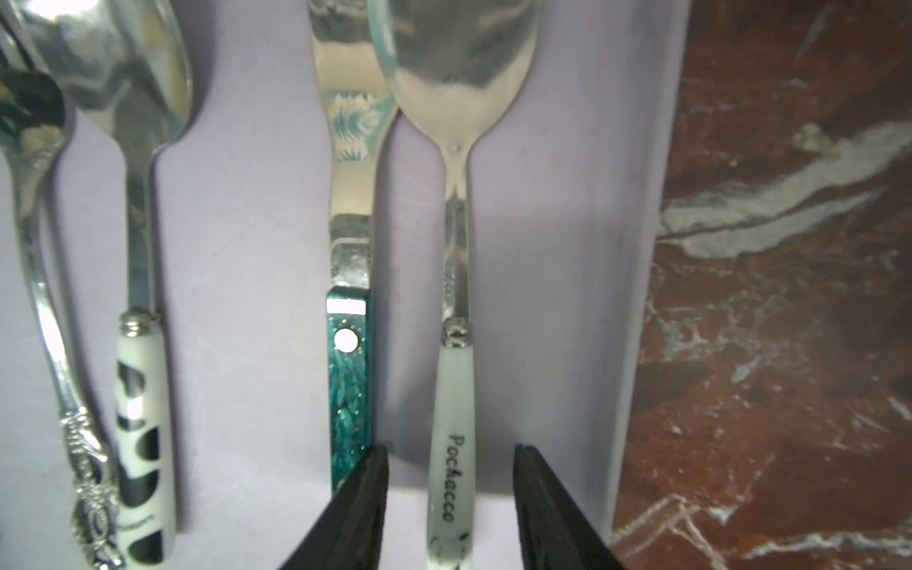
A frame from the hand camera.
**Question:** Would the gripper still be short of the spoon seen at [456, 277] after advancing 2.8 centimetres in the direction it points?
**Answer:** no

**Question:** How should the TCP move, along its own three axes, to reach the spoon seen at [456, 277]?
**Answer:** right 0.1 centimetres, then up 4.9 centimetres, then forward 1.7 centimetres

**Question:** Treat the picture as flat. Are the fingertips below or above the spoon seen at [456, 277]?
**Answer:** below

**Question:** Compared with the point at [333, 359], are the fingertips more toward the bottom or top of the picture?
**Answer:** bottom

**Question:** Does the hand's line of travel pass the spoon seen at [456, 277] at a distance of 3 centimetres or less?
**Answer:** no

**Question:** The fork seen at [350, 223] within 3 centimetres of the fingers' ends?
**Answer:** no

